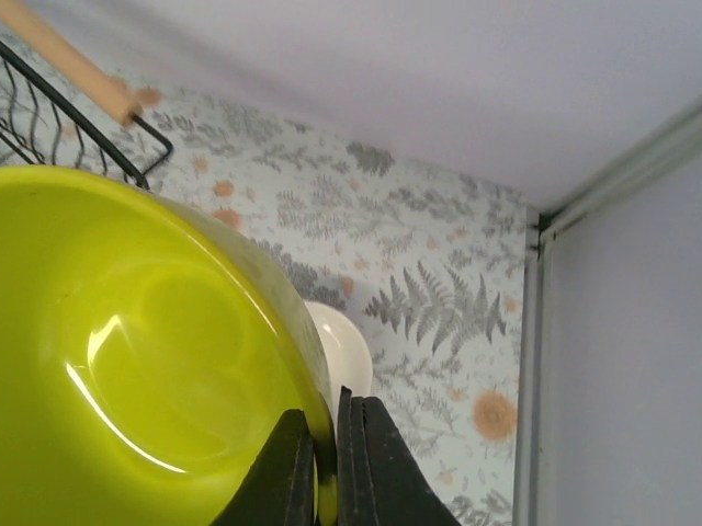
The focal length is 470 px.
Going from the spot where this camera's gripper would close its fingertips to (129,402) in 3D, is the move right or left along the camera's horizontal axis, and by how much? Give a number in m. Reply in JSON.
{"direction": "left", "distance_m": 0.063}

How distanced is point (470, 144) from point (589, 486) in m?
0.356

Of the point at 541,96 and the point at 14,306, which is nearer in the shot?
the point at 14,306

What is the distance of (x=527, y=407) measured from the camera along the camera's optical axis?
1.609 ft

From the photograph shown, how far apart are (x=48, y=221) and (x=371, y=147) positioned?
18.83 inches

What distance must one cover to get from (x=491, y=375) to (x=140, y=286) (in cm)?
42.2

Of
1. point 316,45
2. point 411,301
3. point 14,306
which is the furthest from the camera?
point 411,301

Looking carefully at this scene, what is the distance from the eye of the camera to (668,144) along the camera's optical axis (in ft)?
1.495

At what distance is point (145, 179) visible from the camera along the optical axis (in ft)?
1.502

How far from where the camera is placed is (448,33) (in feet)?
1.355

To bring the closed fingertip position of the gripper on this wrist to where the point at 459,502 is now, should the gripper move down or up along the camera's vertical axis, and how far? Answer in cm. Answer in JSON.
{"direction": "down", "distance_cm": 18.3}

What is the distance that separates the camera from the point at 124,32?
47.1 cm

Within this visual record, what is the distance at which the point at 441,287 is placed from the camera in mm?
513

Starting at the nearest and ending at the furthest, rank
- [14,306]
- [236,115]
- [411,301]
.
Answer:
[14,306] < [411,301] < [236,115]

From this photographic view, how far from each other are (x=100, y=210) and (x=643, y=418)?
0.452 m

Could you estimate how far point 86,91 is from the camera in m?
0.280

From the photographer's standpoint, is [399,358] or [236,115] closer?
[399,358]

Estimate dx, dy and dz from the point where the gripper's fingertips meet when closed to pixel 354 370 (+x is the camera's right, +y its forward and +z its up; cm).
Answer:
(0.9, 33.2, -6.3)

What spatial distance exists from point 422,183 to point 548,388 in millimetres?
262

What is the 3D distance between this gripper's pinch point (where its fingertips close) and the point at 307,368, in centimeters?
2.4

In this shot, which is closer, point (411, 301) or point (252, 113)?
point (411, 301)

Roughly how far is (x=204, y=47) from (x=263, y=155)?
123mm

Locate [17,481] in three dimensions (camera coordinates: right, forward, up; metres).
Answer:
(-0.091, 0.120, -0.060)

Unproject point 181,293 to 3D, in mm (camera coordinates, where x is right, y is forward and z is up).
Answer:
(-51, 137, -9)

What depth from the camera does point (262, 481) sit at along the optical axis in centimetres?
5.9

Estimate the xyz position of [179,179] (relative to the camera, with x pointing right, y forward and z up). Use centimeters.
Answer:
(-18.1, 48.1, 8.8)

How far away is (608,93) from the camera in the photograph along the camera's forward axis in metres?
0.441
